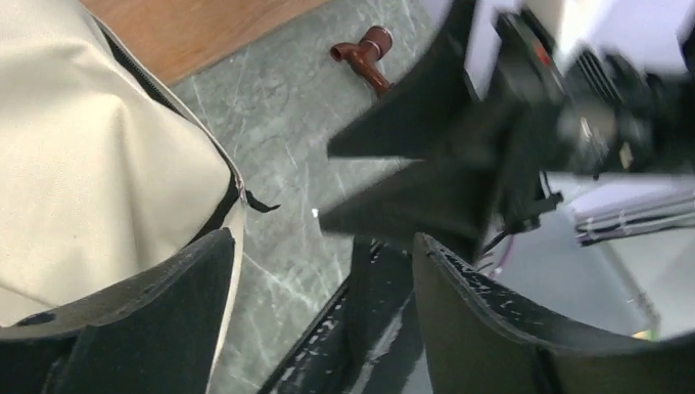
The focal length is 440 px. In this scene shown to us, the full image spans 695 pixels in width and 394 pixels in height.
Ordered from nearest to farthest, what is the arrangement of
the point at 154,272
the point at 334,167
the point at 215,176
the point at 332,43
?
the point at 154,272, the point at 215,176, the point at 334,167, the point at 332,43

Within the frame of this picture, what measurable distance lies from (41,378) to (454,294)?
0.244 feet

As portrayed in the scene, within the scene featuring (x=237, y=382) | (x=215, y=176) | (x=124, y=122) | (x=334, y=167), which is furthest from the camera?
(x=334, y=167)

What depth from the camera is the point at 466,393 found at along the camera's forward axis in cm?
8.7

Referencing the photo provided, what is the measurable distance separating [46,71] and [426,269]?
21.1cm

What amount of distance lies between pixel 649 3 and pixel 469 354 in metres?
0.68

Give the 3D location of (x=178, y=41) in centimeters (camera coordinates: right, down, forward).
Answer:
(-16.1, -14.7, 41.2)

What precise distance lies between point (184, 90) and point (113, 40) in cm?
16.3

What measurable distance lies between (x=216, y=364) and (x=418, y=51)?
20.48 inches

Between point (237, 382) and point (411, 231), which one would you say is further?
point (237, 382)

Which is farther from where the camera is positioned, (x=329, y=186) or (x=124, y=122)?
(x=329, y=186)

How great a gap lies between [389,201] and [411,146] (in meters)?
0.08

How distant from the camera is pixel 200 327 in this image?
0.11m

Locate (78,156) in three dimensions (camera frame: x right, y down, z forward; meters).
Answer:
(-0.144, -0.022, 0.231)

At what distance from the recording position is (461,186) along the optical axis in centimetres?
20.1

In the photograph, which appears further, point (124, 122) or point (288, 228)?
point (288, 228)

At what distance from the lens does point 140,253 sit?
27.8cm

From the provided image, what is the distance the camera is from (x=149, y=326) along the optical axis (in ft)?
0.28

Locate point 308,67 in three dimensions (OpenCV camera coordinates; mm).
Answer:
(-47, -154, 521)

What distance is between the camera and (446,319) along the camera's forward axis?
4.07 inches

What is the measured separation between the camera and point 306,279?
437mm

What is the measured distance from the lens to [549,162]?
0.20m

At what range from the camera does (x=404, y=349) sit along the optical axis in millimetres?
478
